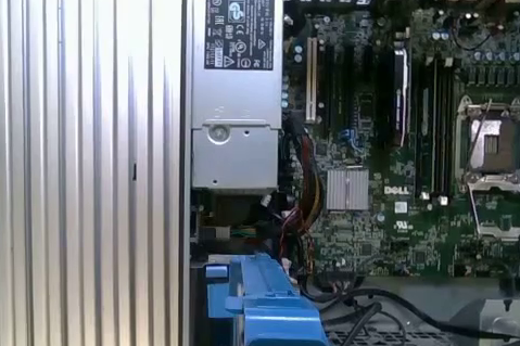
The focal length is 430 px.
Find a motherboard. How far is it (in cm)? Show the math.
Pixel: (421, 200)
Endpoints: (429, 9), (429, 276)
Size in pixels = 276 - 9 = 267 px
Real size ~ 28.2 cm
Depth = focal length * real size / size in pixels = 430 * 28.2 / 267 = 45.4 cm
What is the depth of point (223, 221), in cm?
45.9
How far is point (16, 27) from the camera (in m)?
0.473
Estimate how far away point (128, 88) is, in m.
0.477
